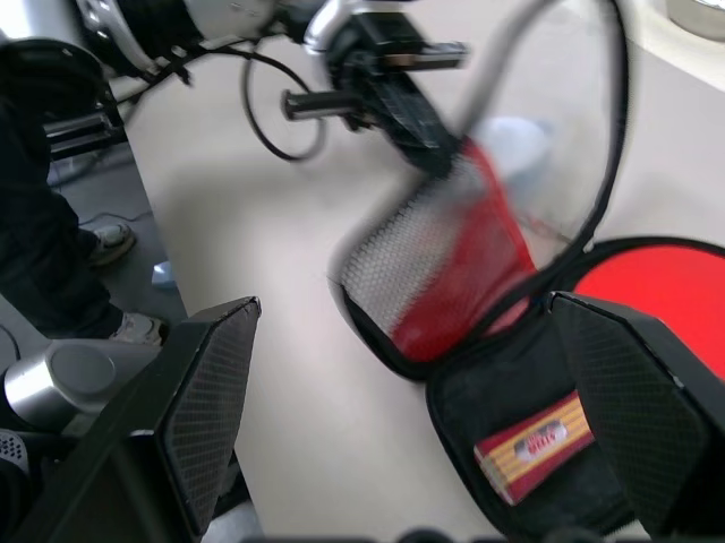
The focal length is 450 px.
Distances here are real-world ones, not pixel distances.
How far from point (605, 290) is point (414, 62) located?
18.3cm

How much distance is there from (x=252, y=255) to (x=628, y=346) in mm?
286

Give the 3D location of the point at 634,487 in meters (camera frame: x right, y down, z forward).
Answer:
(0.046, 0.036, 0.074)

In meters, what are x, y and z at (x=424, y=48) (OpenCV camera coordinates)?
(0.039, -0.130, 0.259)

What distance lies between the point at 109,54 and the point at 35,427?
296 mm

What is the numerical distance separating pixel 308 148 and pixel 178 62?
0.397 ft

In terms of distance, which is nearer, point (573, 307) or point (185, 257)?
point (573, 307)

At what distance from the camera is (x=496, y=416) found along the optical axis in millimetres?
246

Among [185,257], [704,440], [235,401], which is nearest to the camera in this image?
[704,440]

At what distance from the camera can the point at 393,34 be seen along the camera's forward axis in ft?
0.813

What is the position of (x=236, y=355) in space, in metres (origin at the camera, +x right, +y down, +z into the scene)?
(-0.024, 0.017, 0.088)

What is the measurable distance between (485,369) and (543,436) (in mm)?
46

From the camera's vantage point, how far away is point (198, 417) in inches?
2.71

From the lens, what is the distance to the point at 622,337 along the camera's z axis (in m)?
0.077

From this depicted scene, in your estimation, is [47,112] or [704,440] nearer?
[704,440]

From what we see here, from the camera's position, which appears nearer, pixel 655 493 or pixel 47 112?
pixel 655 493

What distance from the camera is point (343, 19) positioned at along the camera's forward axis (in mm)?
258

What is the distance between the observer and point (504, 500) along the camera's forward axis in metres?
0.224

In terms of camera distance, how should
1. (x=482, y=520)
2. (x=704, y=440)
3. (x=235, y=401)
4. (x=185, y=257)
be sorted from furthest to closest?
(x=185, y=257) > (x=482, y=520) > (x=235, y=401) > (x=704, y=440)

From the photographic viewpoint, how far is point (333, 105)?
0.853ft

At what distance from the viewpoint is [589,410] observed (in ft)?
0.290

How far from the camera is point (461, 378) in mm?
258

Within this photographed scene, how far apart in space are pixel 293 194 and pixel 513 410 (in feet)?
0.745
